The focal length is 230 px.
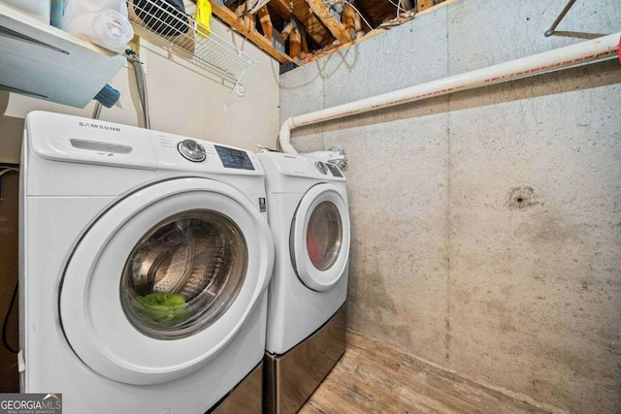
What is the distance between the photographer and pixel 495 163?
104 centimetres

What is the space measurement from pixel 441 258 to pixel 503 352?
473mm

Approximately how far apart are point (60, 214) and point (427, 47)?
1.59m

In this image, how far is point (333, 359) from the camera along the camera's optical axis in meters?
1.16

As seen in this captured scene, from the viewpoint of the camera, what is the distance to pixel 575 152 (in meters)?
0.90

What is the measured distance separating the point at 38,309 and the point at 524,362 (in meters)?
1.63

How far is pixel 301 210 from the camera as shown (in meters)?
0.89

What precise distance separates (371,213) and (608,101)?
1013mm

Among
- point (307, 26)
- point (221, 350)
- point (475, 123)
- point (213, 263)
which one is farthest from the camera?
point (307, 26)

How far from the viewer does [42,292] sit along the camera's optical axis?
410 mm

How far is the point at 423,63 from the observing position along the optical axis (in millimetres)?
1209

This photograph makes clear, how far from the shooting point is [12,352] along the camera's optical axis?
2.55ft

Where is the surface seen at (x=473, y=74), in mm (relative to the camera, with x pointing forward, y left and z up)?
(995, -714, 584)

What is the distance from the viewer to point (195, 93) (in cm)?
130

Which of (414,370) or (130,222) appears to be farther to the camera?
(414,370)

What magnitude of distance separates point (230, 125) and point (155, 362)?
1.31 m

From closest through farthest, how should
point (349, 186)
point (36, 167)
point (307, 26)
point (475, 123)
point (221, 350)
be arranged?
point (36, 167), point (221, 350), point (475, 123), point (349, 186), point (307, 26)

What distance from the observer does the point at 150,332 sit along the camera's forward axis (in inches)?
21.9

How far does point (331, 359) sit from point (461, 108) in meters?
1.41

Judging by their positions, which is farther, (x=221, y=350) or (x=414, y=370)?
(x=414, y=370)

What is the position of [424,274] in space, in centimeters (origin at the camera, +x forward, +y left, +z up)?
(121, -61, -36)

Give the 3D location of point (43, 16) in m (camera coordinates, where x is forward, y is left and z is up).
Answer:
(0.52, 0.62, 0.44)

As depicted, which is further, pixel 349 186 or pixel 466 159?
pixel 349 186
